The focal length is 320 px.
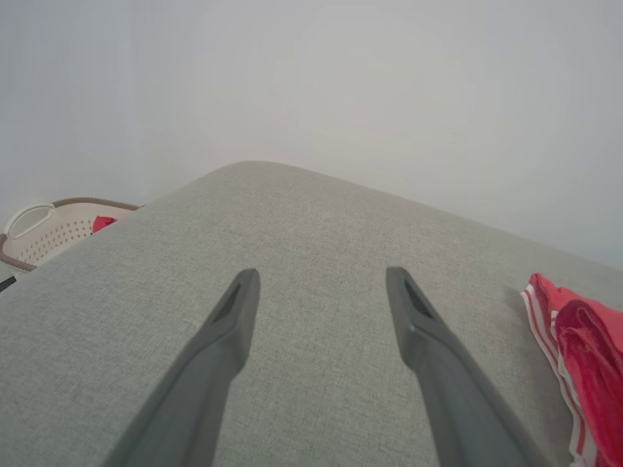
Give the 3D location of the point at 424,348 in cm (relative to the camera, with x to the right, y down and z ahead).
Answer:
(2.5, 2.6, 7.0)

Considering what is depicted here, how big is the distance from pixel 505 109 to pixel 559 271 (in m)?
0.303

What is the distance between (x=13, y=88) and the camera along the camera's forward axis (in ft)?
1.753

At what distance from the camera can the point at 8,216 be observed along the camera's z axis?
60.6cm

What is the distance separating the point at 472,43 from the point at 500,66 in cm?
6.0

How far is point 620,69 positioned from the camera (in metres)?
0.433

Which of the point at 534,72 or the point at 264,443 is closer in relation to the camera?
the point at 264,443

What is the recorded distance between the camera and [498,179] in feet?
1.871

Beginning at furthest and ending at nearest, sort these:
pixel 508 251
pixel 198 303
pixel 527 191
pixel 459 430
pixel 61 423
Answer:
1. pixel 527 191
2. pixel 508 251
3. pixel 198 303
4. pixel 61 423
5. pixel 459 430

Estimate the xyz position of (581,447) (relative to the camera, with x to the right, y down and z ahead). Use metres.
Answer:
(0.178, 0.142, 0.195)

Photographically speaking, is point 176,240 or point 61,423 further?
point 176,240

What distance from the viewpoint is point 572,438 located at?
20.3 centimetres

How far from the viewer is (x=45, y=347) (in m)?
0.219

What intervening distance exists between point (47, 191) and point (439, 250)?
2.512 feet

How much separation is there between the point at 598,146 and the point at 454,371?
2.112ft

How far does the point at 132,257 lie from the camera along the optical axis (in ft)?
0.963

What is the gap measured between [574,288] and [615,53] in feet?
1.270

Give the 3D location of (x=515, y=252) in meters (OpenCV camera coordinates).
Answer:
(0.252, 0.024, 0.378)

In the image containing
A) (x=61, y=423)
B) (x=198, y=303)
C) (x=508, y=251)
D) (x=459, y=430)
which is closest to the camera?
(x=459, y=430)

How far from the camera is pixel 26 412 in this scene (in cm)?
18.8

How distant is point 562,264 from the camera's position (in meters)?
0.368

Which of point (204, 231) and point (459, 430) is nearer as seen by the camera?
point (459, 430)

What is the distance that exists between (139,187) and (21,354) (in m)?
0.753
